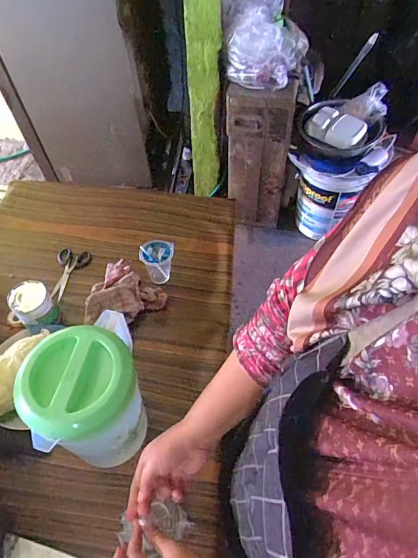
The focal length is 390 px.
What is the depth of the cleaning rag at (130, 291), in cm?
88.2
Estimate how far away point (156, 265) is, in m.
0.869
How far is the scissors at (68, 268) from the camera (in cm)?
93.0
